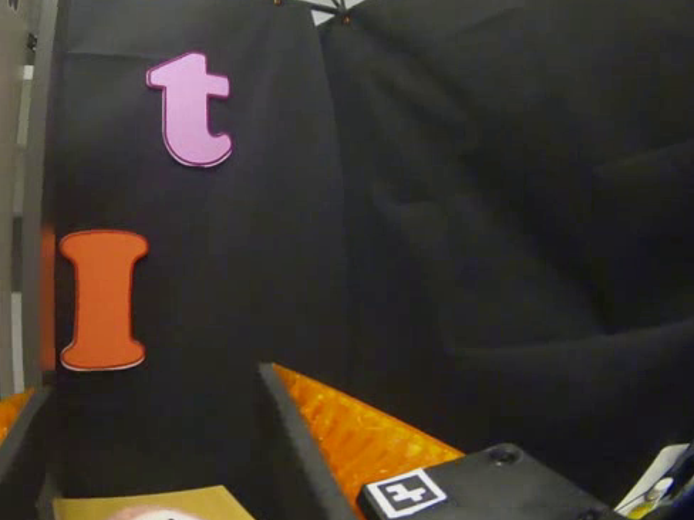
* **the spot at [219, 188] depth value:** 90.0 cm
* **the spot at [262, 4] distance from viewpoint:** 101.3 cm
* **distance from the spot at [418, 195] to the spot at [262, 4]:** 68.0 cm
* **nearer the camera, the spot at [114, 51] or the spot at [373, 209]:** the spot at [114, 51]
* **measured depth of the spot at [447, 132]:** 94.1 cm
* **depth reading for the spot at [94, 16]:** 75.9 cm
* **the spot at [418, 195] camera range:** 99.9 cm
